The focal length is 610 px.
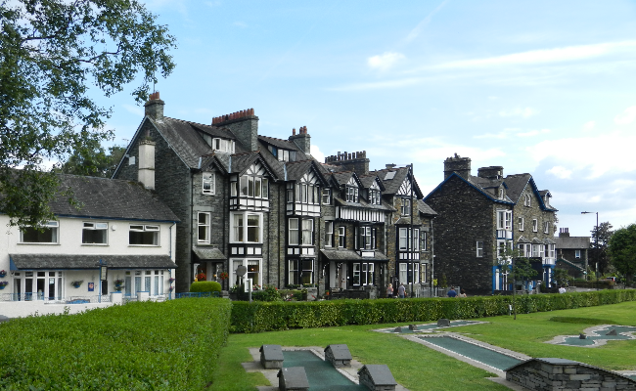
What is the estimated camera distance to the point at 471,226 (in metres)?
61.8

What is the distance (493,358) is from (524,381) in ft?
15.7

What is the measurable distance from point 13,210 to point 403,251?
1530 inches

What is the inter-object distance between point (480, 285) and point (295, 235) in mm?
24380

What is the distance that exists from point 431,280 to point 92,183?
32884 millimetres

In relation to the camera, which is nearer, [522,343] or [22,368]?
[22,368]

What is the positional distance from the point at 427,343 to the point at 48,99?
50.4 feet

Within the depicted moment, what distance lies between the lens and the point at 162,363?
23.8ft

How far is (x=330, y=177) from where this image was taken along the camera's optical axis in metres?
47.0

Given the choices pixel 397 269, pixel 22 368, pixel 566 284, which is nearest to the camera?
pixel 22 368

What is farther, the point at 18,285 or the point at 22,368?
the point at 18,285

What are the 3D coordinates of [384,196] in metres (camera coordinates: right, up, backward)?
(5.85, -0.13, -53.84)

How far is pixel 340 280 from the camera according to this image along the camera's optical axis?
49125mm

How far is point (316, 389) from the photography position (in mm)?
14289

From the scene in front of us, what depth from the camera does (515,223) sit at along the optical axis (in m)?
65.0

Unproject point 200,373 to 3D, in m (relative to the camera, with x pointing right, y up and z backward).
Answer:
(-1.76, -2.66, -9.07)

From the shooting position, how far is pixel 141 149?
40656mm

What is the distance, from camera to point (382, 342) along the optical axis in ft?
72.7

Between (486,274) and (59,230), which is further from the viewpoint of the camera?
(486,274)

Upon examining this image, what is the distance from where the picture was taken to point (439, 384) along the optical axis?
589 inches

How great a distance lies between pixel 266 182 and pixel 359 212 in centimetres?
1058

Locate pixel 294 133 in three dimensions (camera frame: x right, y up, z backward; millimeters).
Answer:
(-2062, 5344, -52312)

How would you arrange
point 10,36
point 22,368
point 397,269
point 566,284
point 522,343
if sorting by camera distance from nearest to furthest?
point 22,368
point 10,36
point 522,343
point 397,269
point 566,284
